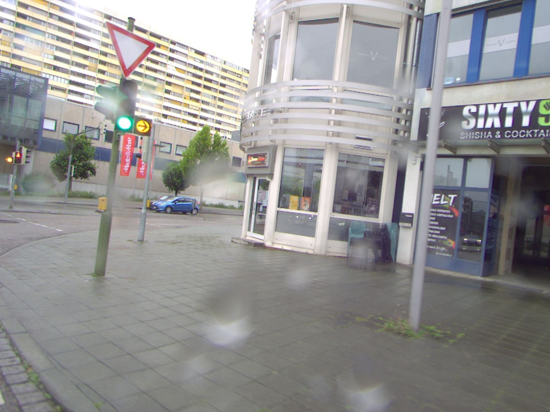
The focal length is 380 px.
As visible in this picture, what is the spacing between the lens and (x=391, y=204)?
1150 centimetres

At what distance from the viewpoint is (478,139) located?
27.7ft

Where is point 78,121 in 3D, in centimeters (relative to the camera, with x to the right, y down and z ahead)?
(-2473, -1040, 5100)

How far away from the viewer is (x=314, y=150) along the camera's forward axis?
38.6 ft

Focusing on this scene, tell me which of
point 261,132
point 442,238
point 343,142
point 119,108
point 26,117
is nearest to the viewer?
point 119,108

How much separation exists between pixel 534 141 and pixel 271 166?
289 inches

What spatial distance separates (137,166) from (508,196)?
150 feet

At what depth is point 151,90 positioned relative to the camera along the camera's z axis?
6.74m

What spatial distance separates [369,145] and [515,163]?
4.27m

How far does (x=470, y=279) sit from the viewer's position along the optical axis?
29.2 feet

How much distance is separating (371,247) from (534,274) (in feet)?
19.5

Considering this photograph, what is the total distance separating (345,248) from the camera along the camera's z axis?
11.6 metres

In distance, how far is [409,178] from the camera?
10.7 meters

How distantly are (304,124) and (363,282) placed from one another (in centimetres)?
579

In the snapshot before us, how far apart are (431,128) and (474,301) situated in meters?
3.60

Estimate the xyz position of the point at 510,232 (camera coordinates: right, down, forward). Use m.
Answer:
(6.88, 0.76, 10.48)

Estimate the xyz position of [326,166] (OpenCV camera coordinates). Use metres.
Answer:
(1.61, -1.17, 11.52)

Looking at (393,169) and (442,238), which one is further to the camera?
(393,169)

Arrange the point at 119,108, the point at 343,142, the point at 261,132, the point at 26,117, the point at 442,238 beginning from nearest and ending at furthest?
1. the point at 119,108
2. the point at 442,238
3. the point at 343,142
4. the point at 261,132
5. the point at 26,117

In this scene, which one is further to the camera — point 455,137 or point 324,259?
point 324,259

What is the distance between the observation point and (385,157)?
11.5 meters

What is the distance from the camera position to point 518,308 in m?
6.14
